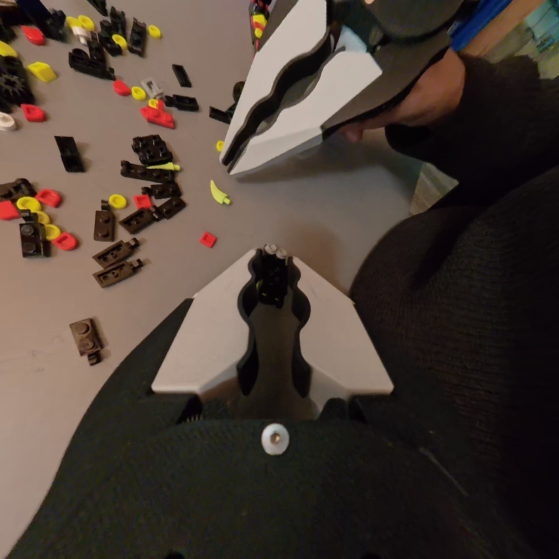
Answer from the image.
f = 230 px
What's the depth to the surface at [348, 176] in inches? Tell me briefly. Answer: Looks like 9.6 inches.
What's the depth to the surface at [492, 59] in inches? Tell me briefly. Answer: Looks like 108.0 inches.
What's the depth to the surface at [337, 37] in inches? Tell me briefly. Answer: Looks like 5.8 inches.
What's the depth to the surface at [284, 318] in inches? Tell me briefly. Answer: Looks like 6.5 inches.
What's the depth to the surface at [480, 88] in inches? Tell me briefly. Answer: Looks like 7.7 inches.
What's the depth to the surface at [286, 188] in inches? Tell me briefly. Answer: Looks like 7.8 inches.
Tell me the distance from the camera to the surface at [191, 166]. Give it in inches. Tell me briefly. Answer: It's about 6.4 inches away.
